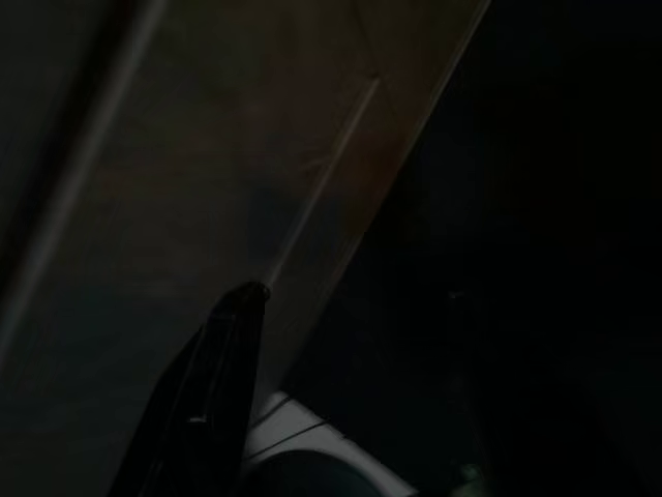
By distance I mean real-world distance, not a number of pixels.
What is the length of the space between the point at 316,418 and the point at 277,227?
0.482 metres

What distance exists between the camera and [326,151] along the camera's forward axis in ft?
1.318

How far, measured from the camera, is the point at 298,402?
749 mm

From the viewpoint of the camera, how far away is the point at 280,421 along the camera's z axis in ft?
2.447

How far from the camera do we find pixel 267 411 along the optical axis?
0.751m

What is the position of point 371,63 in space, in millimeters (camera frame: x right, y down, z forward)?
(36, -171, 394)

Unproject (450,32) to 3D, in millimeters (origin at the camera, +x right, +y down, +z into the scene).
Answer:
(159, -288, 565)

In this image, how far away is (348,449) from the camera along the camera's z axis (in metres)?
0.728

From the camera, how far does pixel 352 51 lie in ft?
1.143

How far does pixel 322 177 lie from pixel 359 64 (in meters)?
0.110

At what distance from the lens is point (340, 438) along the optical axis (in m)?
0.731

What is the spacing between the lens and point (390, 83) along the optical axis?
45.8cm

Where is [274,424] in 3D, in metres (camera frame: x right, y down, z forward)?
(-0.105, 0.318, 0.745)

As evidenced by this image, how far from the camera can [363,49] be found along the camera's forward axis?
1.199ft
